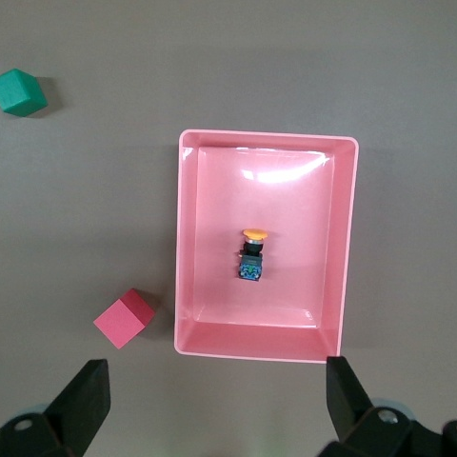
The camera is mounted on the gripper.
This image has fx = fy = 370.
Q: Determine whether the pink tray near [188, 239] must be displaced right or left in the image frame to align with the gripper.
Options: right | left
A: right
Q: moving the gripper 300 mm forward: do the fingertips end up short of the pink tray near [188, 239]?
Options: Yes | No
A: Yes
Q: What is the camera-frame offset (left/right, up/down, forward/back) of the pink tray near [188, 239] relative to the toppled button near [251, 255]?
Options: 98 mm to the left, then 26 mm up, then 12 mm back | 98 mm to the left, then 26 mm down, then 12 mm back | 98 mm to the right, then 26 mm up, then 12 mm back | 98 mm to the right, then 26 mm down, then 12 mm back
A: 98 mm to the left, then 26 mm up, then 12 mm back
